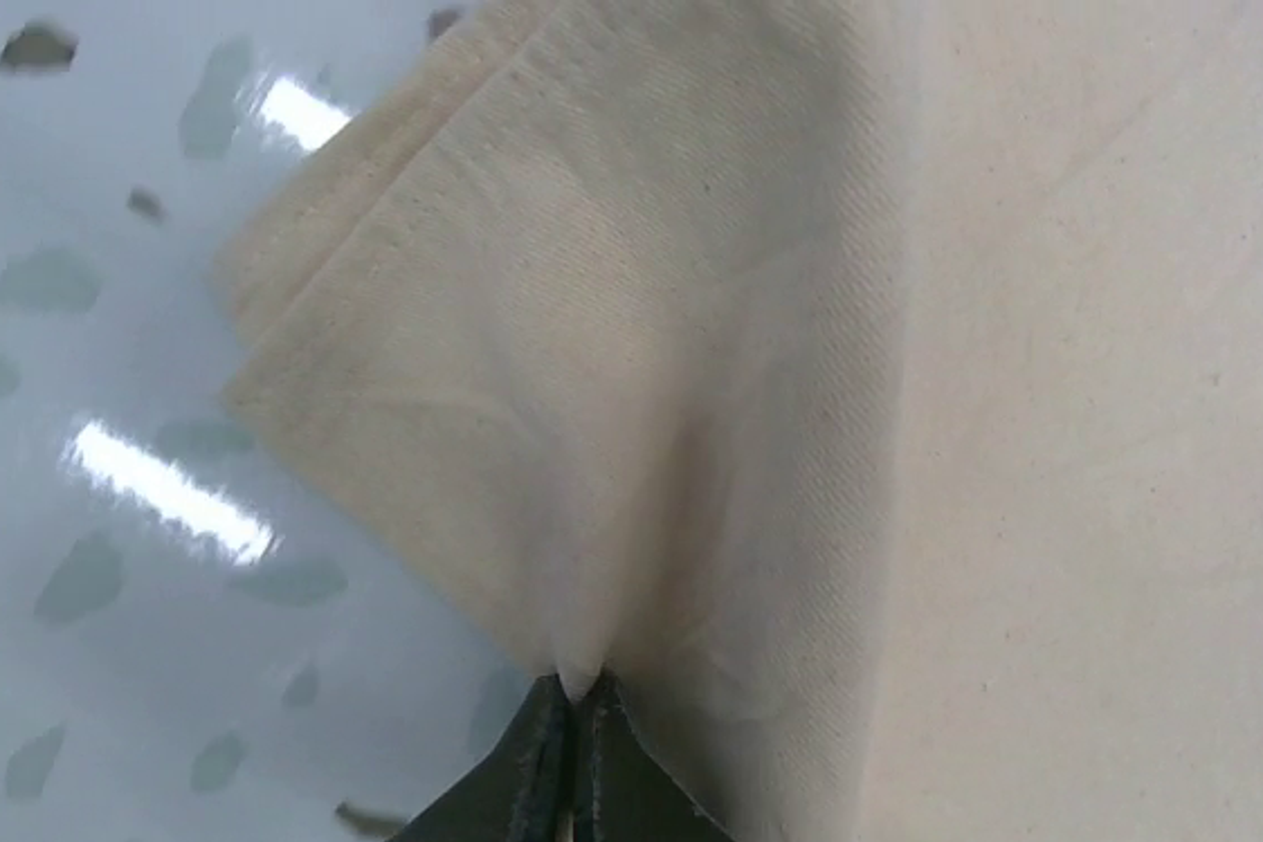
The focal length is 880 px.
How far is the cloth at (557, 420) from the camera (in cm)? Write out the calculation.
True size ≈ 10.4 cm
Edge pixels: (232, 404), (892, 438)
Size in the image = √((892 − 232)² + (438 − 404)²) = 661 px
Depth = focal length × true size / size in the image = 880 × 10.4 / 661 = 13.8 cm
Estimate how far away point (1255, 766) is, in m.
0.177
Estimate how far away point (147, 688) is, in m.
0.143
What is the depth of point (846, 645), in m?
0.145
